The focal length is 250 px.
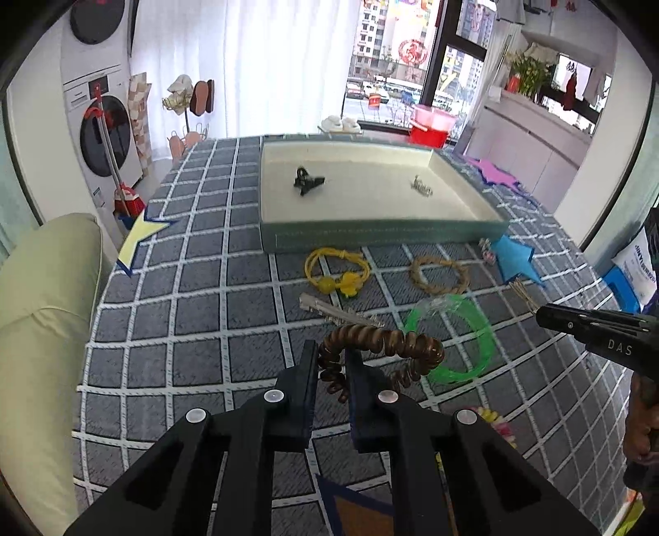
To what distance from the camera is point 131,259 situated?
19.9 cm

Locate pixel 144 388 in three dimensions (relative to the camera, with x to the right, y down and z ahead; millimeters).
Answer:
(-130, 74, 130)

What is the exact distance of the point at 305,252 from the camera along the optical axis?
0.742ft

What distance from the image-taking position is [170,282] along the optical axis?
18.9 centimetres

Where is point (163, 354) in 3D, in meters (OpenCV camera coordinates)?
(-0.121, 0.052, 0.149)

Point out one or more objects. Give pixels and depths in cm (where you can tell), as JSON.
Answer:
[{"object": "green bangle", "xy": [453, 342]}, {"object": "silver clip", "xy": [330, 311], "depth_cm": 18.3}, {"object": "braided tan ring", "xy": [439, 274]}, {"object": "yellow hair tie", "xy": [336, 270]}, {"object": "brown spiral hair tie", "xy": [388, 347]}, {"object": "green tray", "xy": [383, 238], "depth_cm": 23.5}]

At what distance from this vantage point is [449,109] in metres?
1.719

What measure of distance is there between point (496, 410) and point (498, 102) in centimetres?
227.3

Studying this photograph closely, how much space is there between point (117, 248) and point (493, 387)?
4.504 ft

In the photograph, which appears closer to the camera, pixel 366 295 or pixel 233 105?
pixel 366 295

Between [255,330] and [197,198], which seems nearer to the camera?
[255,330]

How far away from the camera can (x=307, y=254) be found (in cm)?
22.6

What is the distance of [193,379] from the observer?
5.58 inches

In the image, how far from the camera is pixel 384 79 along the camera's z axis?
4.962 feet

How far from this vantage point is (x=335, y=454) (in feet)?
0.408

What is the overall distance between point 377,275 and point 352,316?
52mm

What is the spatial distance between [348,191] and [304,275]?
14.2cm

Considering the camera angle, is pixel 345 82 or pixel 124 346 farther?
pixel 345 82
